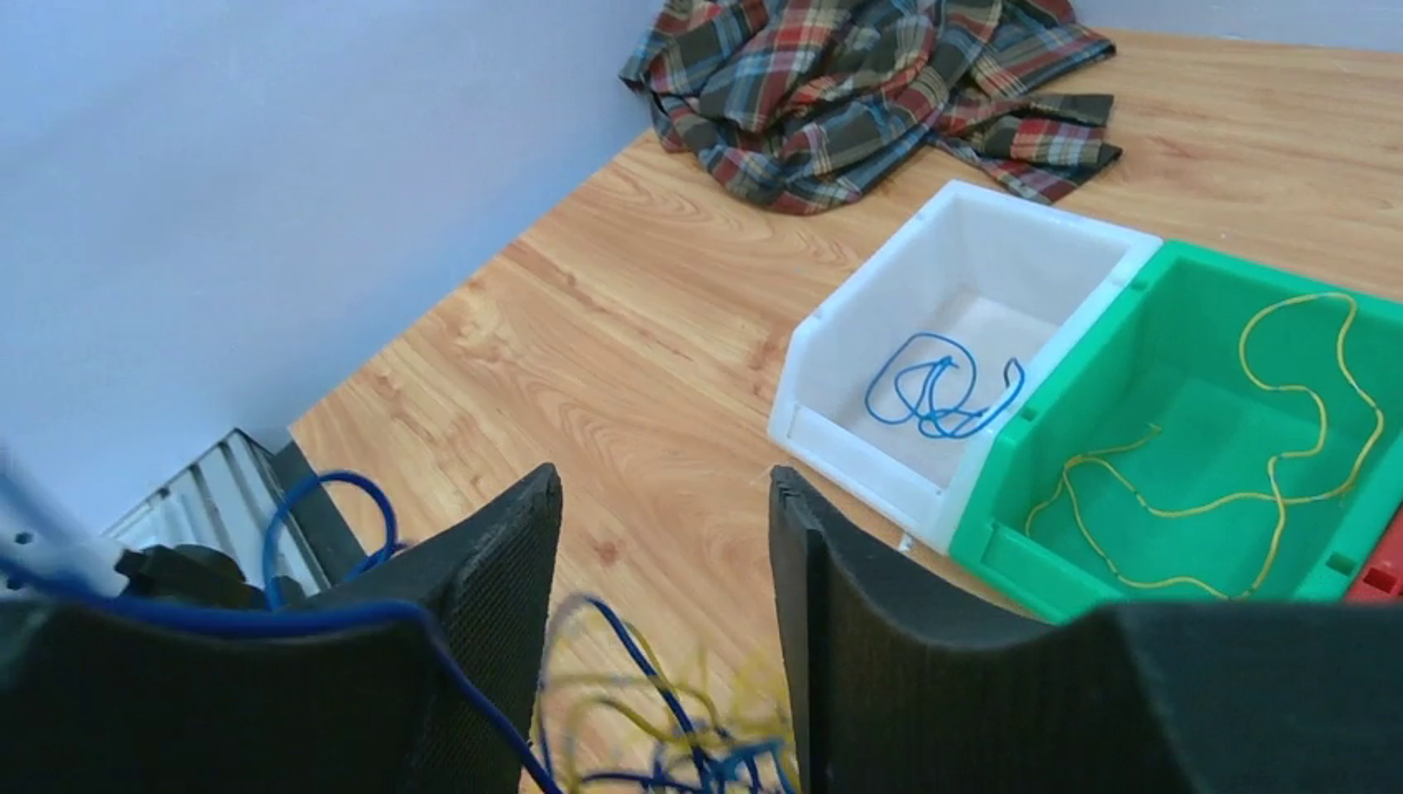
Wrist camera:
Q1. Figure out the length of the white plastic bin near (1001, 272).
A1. Somewhere around 184mm.

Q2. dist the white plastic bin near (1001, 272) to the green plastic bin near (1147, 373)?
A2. Roughly 98mm.

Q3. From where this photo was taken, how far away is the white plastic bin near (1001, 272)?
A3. I'd say 427mm.

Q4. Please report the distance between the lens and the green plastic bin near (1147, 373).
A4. I'd say 380mm.

